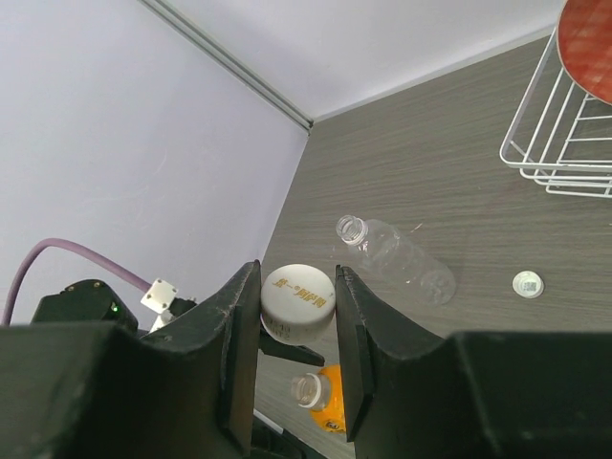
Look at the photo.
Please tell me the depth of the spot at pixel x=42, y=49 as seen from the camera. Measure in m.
0.706m
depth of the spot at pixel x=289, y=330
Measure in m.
0.135m
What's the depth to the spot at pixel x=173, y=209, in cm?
85.5cm
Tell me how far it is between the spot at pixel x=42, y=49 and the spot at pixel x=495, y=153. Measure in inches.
32.8in
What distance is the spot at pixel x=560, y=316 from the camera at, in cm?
40.5cm
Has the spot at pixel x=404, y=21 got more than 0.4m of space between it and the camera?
yes
